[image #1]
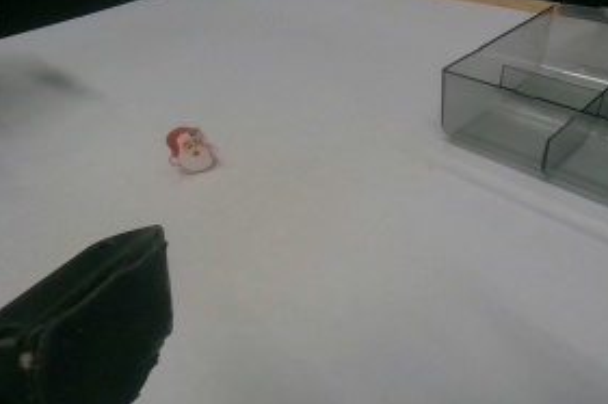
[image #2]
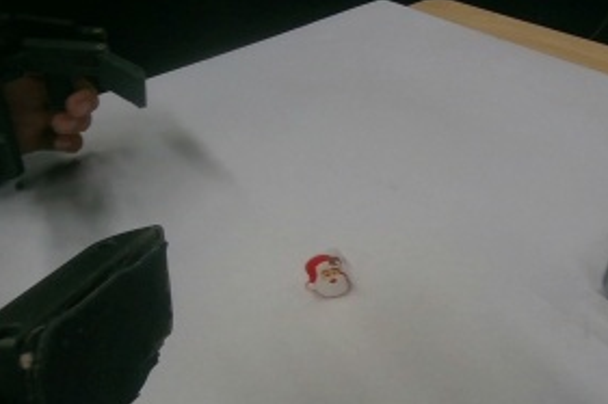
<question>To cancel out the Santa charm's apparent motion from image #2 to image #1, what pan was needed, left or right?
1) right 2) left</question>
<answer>2) left</answer>
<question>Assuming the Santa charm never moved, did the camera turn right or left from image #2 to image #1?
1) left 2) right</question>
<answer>2) right</answer>
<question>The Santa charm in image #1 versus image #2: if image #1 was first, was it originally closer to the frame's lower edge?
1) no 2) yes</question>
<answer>1) no</answer>
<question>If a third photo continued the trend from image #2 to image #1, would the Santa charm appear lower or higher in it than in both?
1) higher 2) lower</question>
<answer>1) higher</answer>
